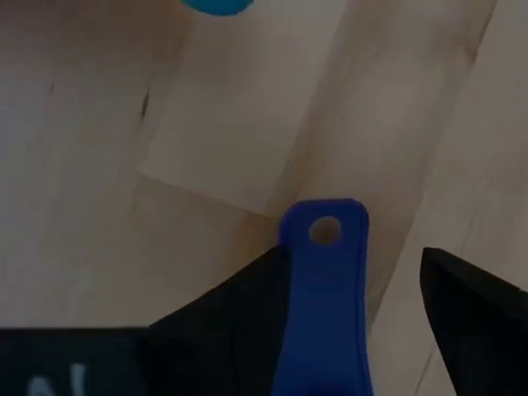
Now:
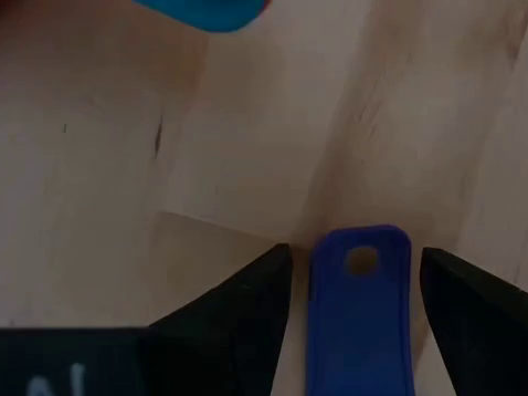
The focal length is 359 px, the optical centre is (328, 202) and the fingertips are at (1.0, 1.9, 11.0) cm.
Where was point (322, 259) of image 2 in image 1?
[290, 228]
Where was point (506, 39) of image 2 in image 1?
[465, 44]
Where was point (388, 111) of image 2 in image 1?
[356, 100]
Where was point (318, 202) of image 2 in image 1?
[289, 177]
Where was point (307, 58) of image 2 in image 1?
[288, 45]
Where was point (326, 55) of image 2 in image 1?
[305, 45]
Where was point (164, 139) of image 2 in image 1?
[150, 107]
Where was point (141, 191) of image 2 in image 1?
[127, 155]
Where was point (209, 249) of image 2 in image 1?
[187, 214]
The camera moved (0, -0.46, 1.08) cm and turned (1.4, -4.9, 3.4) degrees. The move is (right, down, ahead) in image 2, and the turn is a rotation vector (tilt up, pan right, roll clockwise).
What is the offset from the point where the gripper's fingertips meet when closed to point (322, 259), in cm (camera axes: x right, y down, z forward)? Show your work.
Match in image 1: (290, 228)
Lens distortion: small
Corrected for the turn = (290, 228) rotated by (-1.4, 4.9, -3.4) degrees = (323, 238)
Disparity in y = 238 − 259 = -21 px
Pixels from centre = 238 − 202 = 36 px
Depth = (focal length × move down − pixels from centre × move ahead) ÷ disparity = (359 × (-0.46) − 36 × 1.08) ÷ (-21) = (-165.14 − 38.88) ÷ (-21) = -204.02 ÷ (-21) = 9.7 cm
Right of the camera = (x − centre x) × depth ÷ focal length = (322 − 328) × 9.7 ÷ 359 = -0.2 cm
Down from the camera = (y − centre y) × depth ÷ focal length = (259 − 202) × 9.7 ÷ 359 = 1.5 cm
From the fingertips = (right, down, depth) − fingertips = (-0.2, 1.5, 9.7) − (1.0, 1.9, 11.0) = (-1.2, -0.4, -1.3) cm
Between the fingers? yes
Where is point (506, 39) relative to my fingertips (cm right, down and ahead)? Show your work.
Match in image 1: (465, 44)
Lens distortion: small
Corrected for the turn = (465, 44) rotated by (-1.4, 4.9, -3.4) degrees = (490, 40)
Disparity in x = 490 − 506 = -16 px
Pixels from centre = 490 − 328 = 162 px
Depth = (focal length × move right − pixels from centre × move ahead) ÷ disparity = (359 × 0 − 162 × 1.08) ÷ (-16) = (0 − 174.96) ÷ (-16) = -174.96 ÷ (-16) = 10.9 cm
Right of the camera = (x − centre x) × depth ÷ focal length = (506 − 328) × 10.9 ÷ 359 = 5.4 cm
Down from the camera = (y − centre y) × depth ÷ focal length = (39 − 202) × 10.9 ÷ 359 = -4.9 cm
From the fingertips = (right, down, depth) − fingertips = (5.4, -4.9, 10.9) − (1.0, 1.9, 11.0) = (4.4, -6.8, -0.1) cm
Between the fingers? no
